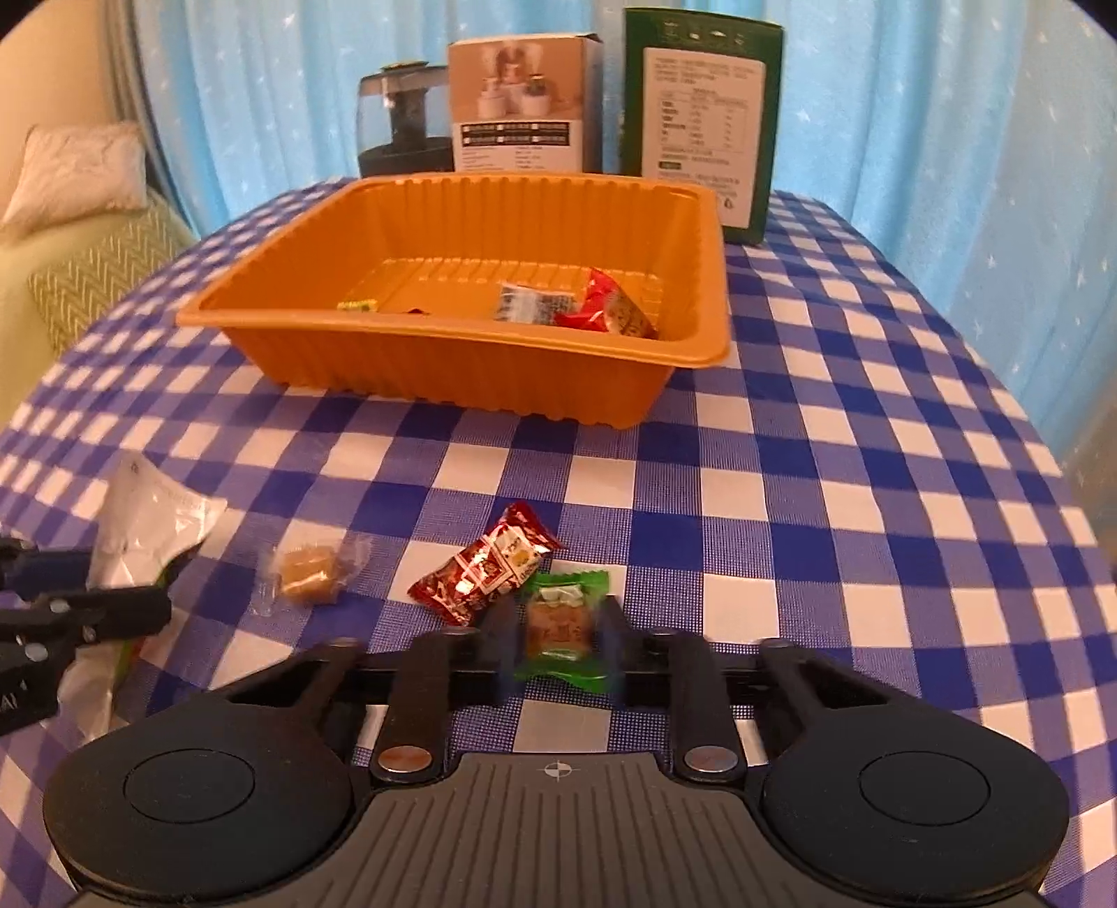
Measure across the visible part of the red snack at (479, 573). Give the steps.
Real size ≈ 4.7 cm
Endpoints: (435, 610), (541, 524)
Size in pixels = √((541 − 435)² + (610 − 524)²) = 136 px
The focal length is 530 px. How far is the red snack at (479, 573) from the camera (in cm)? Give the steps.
Distance from the camera = focal length × real size / size in pixels = 530 × 4.7 / 136 = 18.3 cm
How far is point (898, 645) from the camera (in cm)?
15.8
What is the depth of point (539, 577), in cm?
17.1
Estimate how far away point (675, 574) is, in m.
0.186
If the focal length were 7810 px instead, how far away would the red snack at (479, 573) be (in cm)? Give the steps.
Distance from the camera = focal length × real size / size in pixels = 7810 × 4.7 / 136 = 269.9 cm
